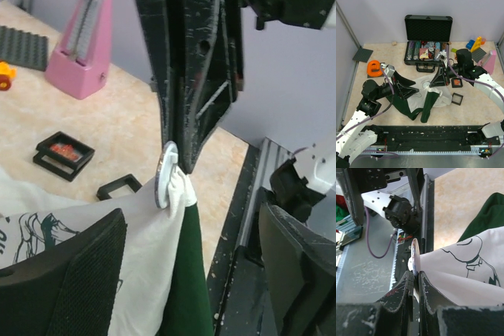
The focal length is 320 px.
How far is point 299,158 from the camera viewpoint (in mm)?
515

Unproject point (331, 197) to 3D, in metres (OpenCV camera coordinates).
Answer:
(0.417, 0.075, 0.781)

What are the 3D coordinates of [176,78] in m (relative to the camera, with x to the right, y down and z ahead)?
(0.006, -0.059, 0.214)

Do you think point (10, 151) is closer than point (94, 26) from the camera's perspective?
Yes

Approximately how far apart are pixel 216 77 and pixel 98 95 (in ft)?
1.693

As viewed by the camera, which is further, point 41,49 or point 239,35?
point 41,49

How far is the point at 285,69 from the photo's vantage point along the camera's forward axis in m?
0.740

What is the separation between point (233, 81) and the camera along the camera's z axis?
0.801 ft

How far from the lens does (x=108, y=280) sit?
0.381ft

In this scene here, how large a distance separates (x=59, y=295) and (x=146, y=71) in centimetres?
84.5

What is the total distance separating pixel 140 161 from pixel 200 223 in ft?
0.537

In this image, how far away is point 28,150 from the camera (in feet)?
1.764

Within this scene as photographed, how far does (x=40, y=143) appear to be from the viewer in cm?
51.0

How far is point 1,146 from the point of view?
1.716 feet

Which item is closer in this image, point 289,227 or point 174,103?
point 289,227

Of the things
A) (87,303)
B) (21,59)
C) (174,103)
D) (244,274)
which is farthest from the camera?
(21,59)

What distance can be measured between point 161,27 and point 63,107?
476 millimetres

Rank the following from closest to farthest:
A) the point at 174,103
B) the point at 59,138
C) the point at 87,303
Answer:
1. the point at 87,303
2. the point at 174,103
3. the point at 59,138

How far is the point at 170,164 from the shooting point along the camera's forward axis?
0.202m

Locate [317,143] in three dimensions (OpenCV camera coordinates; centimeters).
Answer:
(24.1, -4.0, 49.4)

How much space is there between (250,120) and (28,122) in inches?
21.10

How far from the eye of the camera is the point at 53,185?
0.510 m

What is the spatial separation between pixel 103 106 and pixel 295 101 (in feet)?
1.518
